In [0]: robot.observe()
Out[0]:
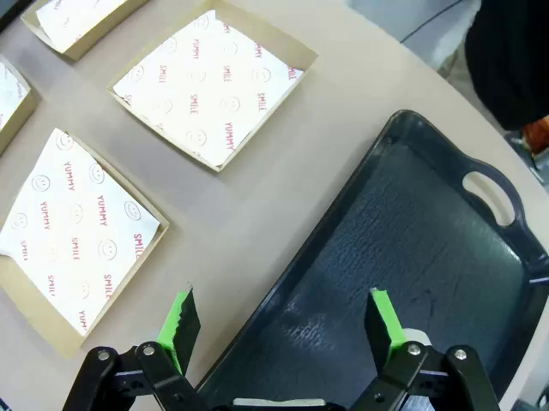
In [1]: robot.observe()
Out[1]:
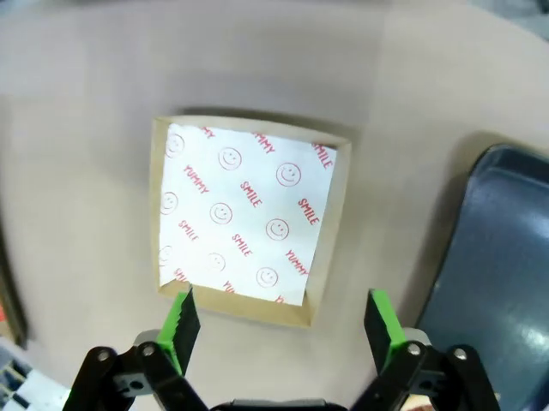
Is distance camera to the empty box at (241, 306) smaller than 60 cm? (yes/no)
Yes

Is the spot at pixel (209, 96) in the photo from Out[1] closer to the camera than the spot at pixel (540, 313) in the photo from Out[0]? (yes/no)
Yes

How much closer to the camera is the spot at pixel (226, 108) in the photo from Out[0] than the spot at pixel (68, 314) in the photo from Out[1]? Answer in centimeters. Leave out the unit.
6.2

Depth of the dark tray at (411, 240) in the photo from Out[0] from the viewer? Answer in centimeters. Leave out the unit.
26.4

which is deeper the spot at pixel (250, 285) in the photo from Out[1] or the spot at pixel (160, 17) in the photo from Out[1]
spot at pixel (250, 285) in the photo from Out[1]

